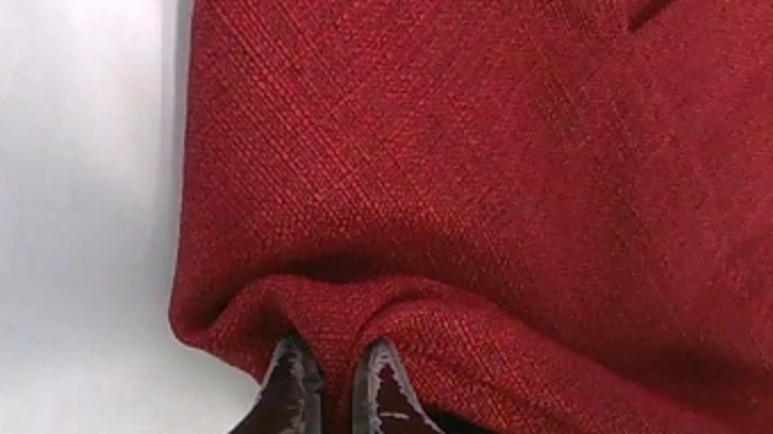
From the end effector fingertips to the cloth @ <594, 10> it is 91 mm.
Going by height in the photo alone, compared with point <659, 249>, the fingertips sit lower.
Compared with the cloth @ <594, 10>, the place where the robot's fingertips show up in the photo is lower.
